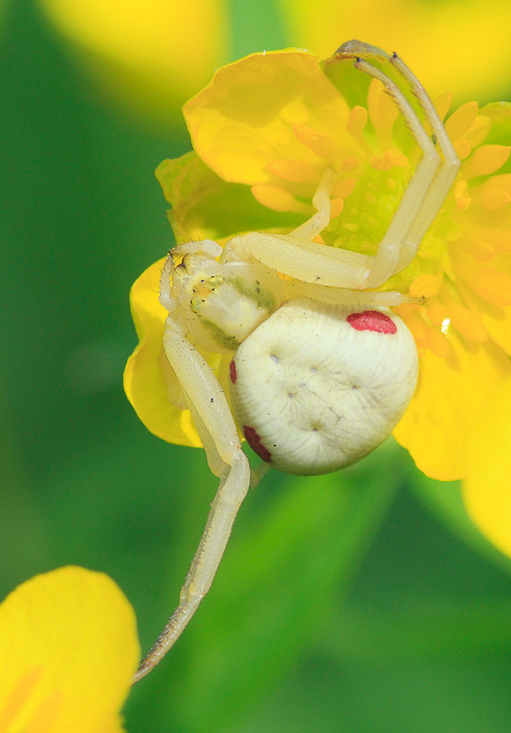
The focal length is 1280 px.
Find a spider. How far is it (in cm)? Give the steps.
Pixel: (298, 339)
Endpoints: (135, 678), (416, 80)
Apparent size = sqrt((416 - 135)^2 + (678 - 80)^2) = 661 px
True size ≈ 2.3 cm
Distance = focal length * true size / apparent size = 1280 * 2.3 / 661 = 4.5 cm
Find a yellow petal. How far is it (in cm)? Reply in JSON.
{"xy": [155, 368], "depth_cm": 4.6}
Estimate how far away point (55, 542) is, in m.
0.056
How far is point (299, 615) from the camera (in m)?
0.047
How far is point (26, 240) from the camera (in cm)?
5.8
